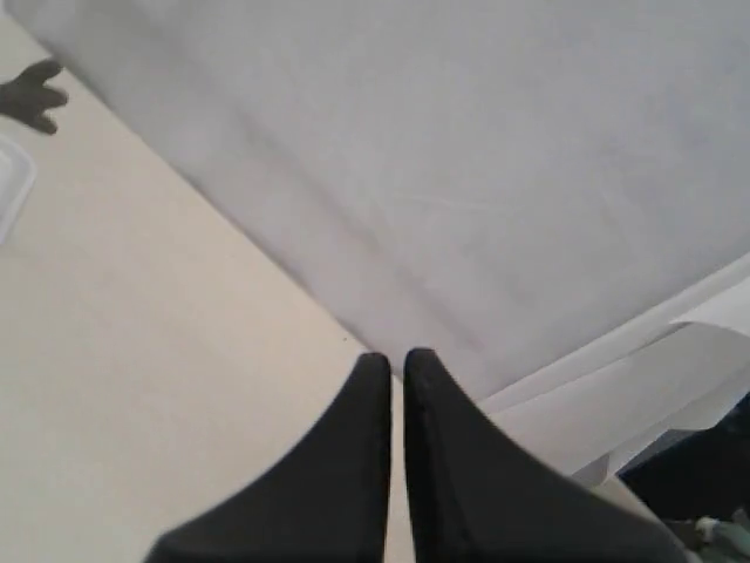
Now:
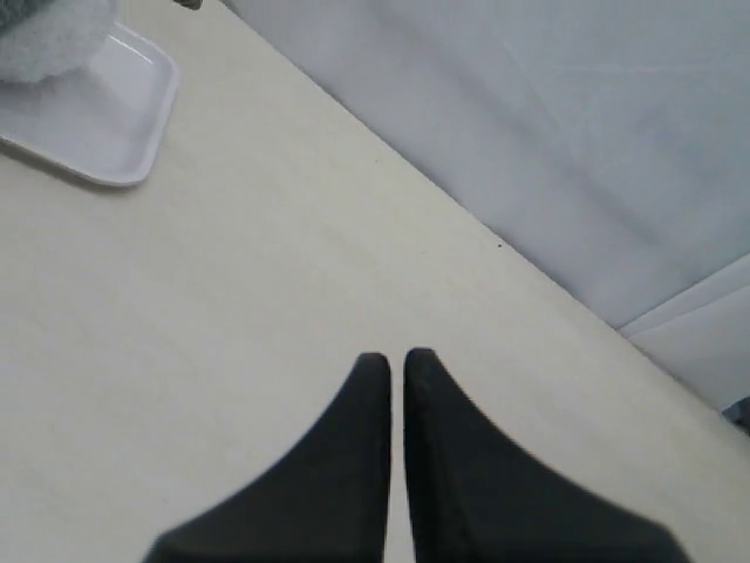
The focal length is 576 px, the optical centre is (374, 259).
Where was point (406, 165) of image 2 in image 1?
[264, 259]
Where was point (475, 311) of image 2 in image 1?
[308, 405]
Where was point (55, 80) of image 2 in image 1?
out of view
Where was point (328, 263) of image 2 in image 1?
[163, 361]
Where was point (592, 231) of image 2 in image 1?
[426, 330]
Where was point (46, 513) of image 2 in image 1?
out of view
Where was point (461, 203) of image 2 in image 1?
[314, 296]
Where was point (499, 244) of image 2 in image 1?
[345, 338]
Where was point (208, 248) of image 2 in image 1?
[36, 350]
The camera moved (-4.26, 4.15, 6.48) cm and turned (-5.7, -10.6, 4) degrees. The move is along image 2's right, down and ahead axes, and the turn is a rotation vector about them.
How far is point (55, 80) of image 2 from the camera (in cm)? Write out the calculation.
In image 1: out of view, so can't triangulate
Depth by eye ≈ 39.4 cm
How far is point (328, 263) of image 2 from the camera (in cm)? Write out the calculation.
In image 1: (163, 361)
Lens distortion: small
Corrected for the turn = (163, 361) rotated by (5.7, 10.6, -4) degrees = (284, 309)
Disparity in y = 309 - 263 = 46 px
Pixels from centre = 309 - 259 = 50 px
Depth = (focal length × move down - pixels from centre × move ahead) / disparity = (576 × 4.15 - 50 × 6.48) / 46 = (2390.4 - 324) / 46 = 2066.4 / 46 = 44.9 cm
